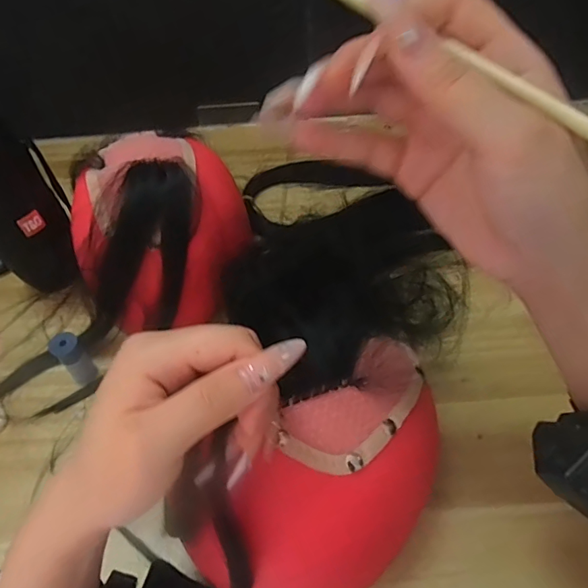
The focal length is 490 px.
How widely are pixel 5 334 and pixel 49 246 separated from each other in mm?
92

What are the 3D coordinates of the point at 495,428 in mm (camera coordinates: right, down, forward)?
(152, 103, 372)

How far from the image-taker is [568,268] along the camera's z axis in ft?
0.653

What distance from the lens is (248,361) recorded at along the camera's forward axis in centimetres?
19.9

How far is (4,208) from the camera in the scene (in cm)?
41.2

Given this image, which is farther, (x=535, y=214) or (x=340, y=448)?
(x=340, y=448)

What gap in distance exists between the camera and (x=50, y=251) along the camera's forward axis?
1.491 feet

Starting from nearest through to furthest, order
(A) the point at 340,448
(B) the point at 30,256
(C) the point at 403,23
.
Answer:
(C) the point at 403,23 → (A) the point at 340,448 → (B) the point at 30,256

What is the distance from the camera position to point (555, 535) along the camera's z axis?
1.022ft

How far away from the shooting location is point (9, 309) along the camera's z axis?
1.529 feet

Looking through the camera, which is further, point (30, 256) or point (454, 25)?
point (30, 256)

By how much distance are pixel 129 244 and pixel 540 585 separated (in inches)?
14.33

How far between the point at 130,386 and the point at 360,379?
0.452 ft

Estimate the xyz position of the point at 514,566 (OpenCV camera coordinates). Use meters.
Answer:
(0.142, 0.177, 0.314)

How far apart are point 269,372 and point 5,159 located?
33.8 cm

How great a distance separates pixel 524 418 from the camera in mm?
361

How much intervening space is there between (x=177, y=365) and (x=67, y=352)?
23.2cm

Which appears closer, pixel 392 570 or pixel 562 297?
pixel 562 297

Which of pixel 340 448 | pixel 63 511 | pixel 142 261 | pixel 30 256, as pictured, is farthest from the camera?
pixel 30 256

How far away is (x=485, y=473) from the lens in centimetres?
37.4

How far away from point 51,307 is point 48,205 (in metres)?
0.097

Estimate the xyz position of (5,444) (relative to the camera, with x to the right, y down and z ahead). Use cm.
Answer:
(-23.2, 12.1, 37.9)

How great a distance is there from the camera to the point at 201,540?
29.5cm
